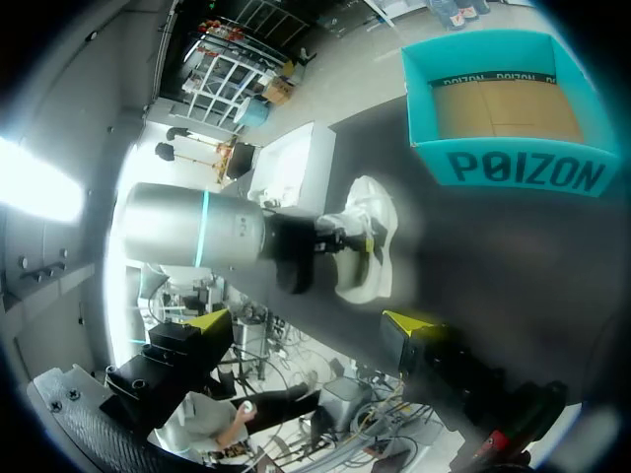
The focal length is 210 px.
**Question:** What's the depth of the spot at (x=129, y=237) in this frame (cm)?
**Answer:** 16.5 cm.

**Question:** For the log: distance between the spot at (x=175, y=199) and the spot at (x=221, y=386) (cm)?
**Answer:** 278.7 cm.

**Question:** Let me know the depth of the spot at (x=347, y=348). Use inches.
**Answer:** 18.5 in.

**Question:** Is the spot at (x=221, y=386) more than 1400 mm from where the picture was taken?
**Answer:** Yes.

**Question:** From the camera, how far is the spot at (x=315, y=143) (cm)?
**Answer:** 56.7 cm.

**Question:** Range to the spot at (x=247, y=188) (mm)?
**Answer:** 1158 mm.

